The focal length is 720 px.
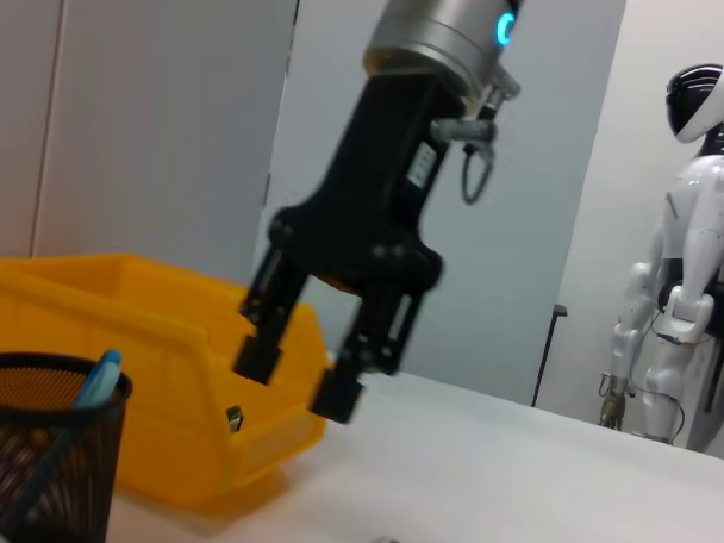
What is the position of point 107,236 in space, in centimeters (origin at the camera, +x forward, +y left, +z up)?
(63.2, 22.1, 3.1)

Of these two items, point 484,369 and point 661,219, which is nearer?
point 484,369

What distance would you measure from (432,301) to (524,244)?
13.8 cm

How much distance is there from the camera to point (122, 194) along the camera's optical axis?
638 mm

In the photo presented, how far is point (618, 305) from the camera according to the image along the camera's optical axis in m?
2.456

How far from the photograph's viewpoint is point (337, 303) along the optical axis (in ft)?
3.108

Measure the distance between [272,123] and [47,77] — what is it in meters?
0.392

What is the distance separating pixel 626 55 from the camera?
2.395m

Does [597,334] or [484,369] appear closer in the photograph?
[484,369]

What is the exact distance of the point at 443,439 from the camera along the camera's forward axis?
66.6 centimetres

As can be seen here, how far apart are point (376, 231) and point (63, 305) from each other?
0.242 m

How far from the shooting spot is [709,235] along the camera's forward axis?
176.7 centimetres

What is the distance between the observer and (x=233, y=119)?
0.802 meters

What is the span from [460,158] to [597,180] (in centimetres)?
167.8

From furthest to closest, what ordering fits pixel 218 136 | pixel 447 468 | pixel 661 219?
pixel 661 219, pixel 218 136, pixel 447 468

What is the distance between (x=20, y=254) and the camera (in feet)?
1.763

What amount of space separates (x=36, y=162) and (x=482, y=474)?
0.425 m

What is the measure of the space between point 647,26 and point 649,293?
0.877m

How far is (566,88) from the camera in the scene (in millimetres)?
907

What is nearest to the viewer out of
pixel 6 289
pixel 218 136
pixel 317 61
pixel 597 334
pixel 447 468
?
pixel 6 289

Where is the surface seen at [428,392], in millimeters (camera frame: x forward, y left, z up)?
(808, -73, -135)

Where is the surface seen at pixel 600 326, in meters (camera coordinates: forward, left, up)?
(2.477, -0.807, -0.188)

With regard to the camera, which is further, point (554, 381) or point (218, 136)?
point (554, 381)
